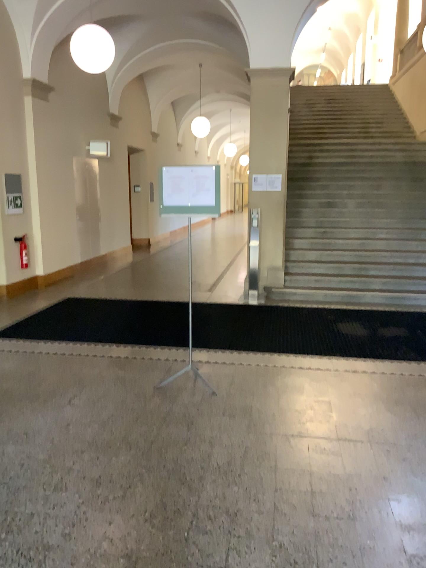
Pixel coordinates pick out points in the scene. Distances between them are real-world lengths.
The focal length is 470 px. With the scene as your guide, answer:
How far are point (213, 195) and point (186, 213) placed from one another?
26 centimetres

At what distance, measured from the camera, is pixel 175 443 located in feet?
9.97

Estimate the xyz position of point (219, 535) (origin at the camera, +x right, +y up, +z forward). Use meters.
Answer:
(0.04, -1.22, 2.25)

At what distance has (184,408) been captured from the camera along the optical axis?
139 inches

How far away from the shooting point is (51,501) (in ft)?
8.12

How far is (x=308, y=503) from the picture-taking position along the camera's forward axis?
248 centimetres

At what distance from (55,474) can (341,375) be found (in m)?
2.50

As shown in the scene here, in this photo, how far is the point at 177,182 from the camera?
3.77m

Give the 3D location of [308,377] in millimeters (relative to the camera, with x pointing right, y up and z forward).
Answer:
(833, -860, 4109)

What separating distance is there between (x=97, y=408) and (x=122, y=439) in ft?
1.66

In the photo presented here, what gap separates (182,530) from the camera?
89.5 inches

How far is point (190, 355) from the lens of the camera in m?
4.61

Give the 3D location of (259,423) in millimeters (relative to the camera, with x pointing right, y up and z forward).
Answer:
(331, -1016, 3305)

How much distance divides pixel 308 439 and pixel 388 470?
1.72ft

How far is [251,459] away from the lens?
9.42 ft

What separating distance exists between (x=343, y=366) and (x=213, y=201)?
1.94 m

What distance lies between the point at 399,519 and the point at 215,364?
2310mm

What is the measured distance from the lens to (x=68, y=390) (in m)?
3.80

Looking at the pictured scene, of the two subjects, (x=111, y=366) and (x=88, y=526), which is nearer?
(x=88, y=526)
